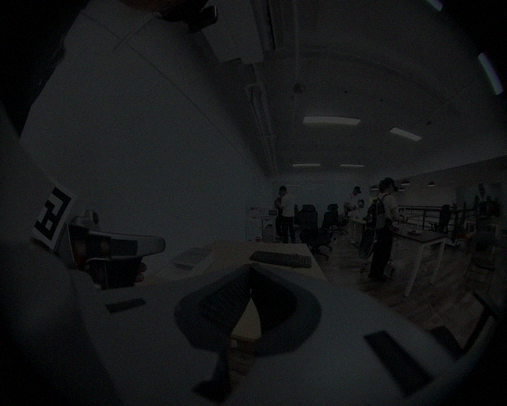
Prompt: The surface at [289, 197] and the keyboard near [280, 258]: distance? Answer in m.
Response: Approximately 2.58 m.

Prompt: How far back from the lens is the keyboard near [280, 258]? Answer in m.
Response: Approximately 0.82 m.

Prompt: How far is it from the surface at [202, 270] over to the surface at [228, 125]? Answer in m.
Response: Approximately 1.87 m.

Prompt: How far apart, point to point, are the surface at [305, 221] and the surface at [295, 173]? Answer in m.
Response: Approximately 3.68 m.

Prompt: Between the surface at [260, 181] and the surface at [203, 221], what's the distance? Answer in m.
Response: Approximately 3.39 m.

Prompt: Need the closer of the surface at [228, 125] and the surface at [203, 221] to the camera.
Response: The surface at [203, 221].

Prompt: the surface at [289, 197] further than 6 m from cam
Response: No.

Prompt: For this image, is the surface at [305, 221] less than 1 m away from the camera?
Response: No.

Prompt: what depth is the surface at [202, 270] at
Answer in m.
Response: Approximately 0.64 m.

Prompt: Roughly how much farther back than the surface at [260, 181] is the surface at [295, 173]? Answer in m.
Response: Approximately 1.27 m.

